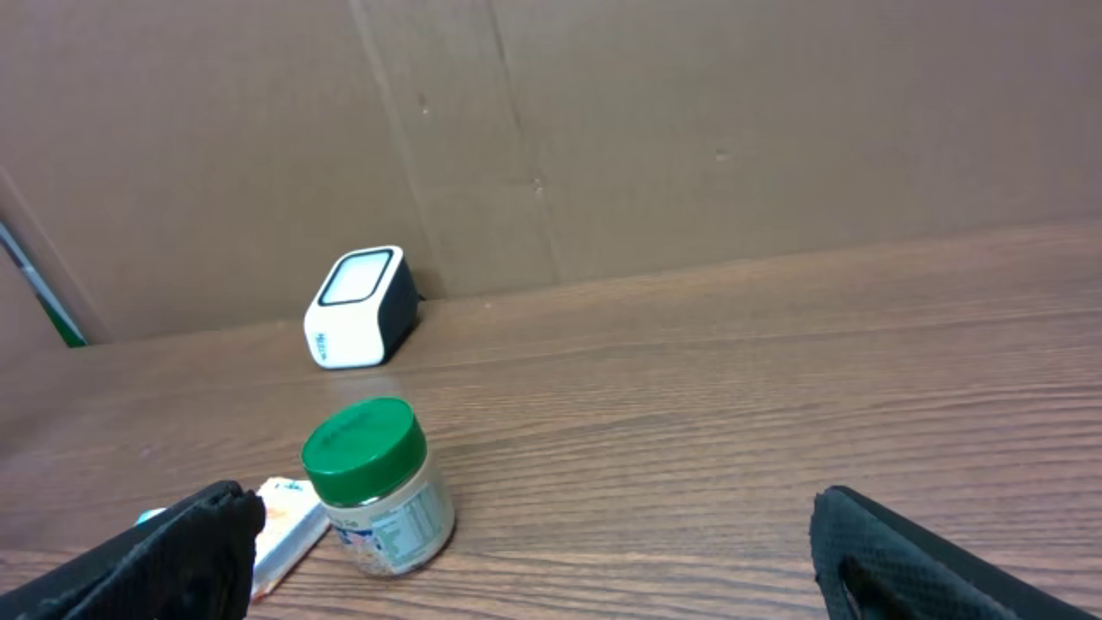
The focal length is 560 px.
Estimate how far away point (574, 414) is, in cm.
42.6
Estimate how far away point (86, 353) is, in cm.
84.7
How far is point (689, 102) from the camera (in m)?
0.543
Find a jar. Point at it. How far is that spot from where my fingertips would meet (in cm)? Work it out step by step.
Where the fingertips would meet: pixel (544, 512), depth ~ 9.5 cm
Jar: pixel (369, 462), depth ~ 29.1 cm
Ahead = object depth - fingertip depth = 29.1 - 9.5 = 19.6 cm
Right of the fingertips ~ -9.2 cm
Down from the fingertips ~ 4.6 cm
Straight-line distance = sqrt(ahead**2 + right**2 + down**2) = sqrt(19.6**2 + (-9.2)**2 + 4.6**2) = 22.1 cm
